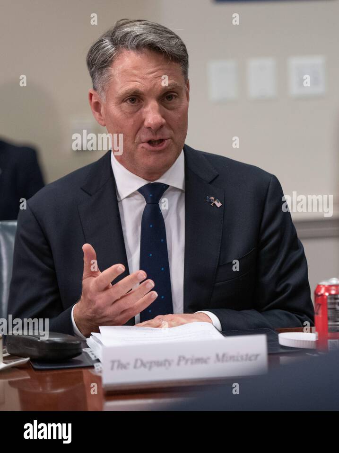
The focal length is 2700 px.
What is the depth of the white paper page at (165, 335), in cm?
478.7
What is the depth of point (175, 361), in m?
3.977
